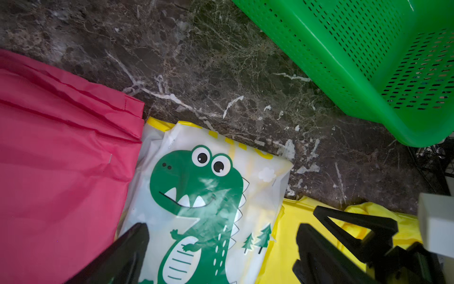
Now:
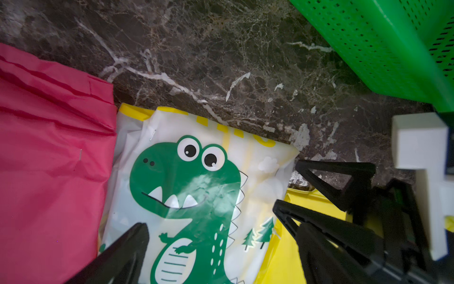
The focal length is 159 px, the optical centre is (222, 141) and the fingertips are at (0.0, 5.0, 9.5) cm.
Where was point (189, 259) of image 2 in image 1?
[194, 257]
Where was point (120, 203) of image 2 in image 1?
[140, 201]
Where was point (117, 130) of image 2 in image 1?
[143, 139]
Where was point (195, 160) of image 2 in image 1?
[206, 166]
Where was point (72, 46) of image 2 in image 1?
[100, 70]
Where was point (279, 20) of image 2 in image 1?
[267, 56]
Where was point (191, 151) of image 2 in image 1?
[203, 158]
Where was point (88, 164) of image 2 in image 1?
[116, 166]
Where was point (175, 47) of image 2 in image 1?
[183, 74]
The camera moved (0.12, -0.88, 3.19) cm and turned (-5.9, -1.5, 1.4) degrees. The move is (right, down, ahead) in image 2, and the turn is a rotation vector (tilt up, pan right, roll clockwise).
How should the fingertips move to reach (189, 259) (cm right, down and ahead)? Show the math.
Same point in image 1: (194, 257)
Lens distortion: small
Without the rotation = (194, 257) rotated by (5.9, 1.5, -1.4) degrees = (202, 234)
Parallax in y = 234 - 259 = -25 px
Pixels from centre = 234 - 141 = 93 px
Depth = (focal length × move down - pixels from centre × move ahead) / parallax = (159 × (-0.88) - 93 × 3.19) / (-25) = (-139.92 - 296.67) / (-25) = -436.59 / (-25) = 17.5 cm
Right of the camera ≈ -3.7 cm
Down from the camera ≈ 12.1 cm
Offset = (right, down, depth) - fingertips = (-3.7, 12.1, 17.5) - (0.0, 5.0, 9.5) = (-3.7, 7.1, 8.0) cm
Is that point where the fingertips would close? no
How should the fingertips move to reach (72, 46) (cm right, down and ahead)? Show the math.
Same point in image 1: (100, 70)
Lens distortion: small
Without the rotation = (100, 70) rotated by (5.9, 1.5, -1.4) degrees = (98, 54)
Parallax in x = 98 - 72 = 26 px
Pixels from centre = 98 - 222 = -124 px
Depth = (focal length × move right - pixels from centre × move ahead) / parallax = (159 × 0.12 - (-124) × 3.19) / 26 = (19.08 - (-395.56)) / 26 = 414.64 / 26 = 15.9 cm
Right of the camera ≈ -15.0 cm
Down from the camera ≈ -8.9 cm
Offset = (right, down, depth) - fingertips = (-15.0, -8.9, 15.9) - (0.0, 5.0, 9.5) = (-15.0, -13.9, 6.4) cm
Is that point where the fingertips would close? no
